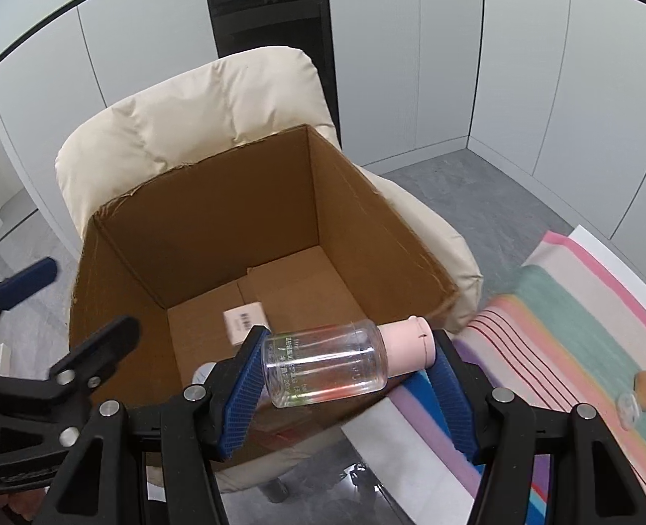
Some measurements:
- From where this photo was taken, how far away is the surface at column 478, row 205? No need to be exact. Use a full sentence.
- Relative to the camera, the surface at column 478, row 205 sits at a depth of 114 centimeters.
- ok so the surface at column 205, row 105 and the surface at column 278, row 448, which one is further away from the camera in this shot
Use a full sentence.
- For the surface at column 205, row 105 versus the surface at column 278, row 448, the deeper object is the surface at column 205, row 105.
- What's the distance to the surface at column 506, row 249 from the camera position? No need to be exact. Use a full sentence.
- Measured from the camera, the surface at column 506, row 249 is 98 centimeters away.
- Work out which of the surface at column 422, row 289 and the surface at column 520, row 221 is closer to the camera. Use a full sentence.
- Between the surface at column 422, row 289 and the surface at column 520, row 221, the lens is nearest to the surface at column 422, row 289.
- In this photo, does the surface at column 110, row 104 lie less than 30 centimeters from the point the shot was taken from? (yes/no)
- No.
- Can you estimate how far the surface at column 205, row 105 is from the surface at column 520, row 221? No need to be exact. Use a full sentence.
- Measured in 3D, the distance from the surface at column 520, row 221 to the surface at column 205, row 105 is 118 centimeters.
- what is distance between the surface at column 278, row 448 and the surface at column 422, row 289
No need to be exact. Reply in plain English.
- Straight-line distance, the surface at column 278, row 448 to the surface at column 422, row 289: 25 centimeters.
